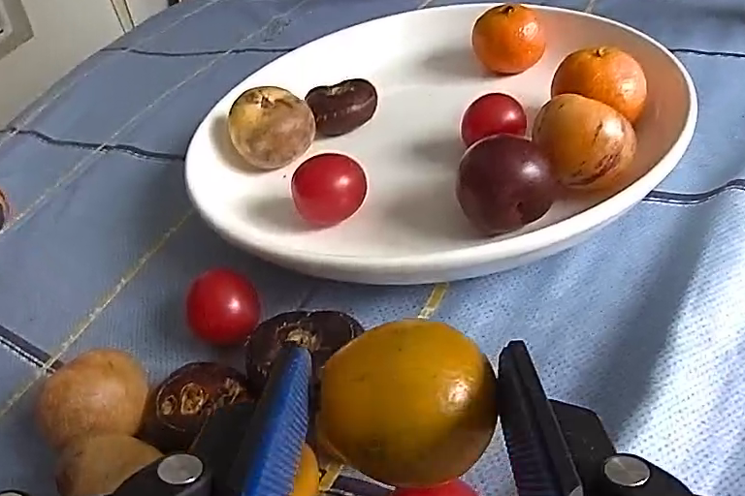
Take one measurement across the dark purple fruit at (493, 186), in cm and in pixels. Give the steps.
Physical size ≈ 3.8 cm
Opposite edges: (458, 201), (548, 163)
Size in the image = √((548 − 458)² + (201 − 163)²) = 98 px
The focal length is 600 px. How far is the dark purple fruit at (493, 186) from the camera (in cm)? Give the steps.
Distance from the camera = focal length × physical size / size in the image = 600 × 3.8 / 98 = 23.3 cm
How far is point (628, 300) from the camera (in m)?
0.21
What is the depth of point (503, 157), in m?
0.22
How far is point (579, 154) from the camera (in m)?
0.23
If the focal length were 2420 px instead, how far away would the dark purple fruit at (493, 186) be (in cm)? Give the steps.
Distance from the camera = focal length × physical size / size in the image = 2420 × 3.8 / 98 = 93.8 cm
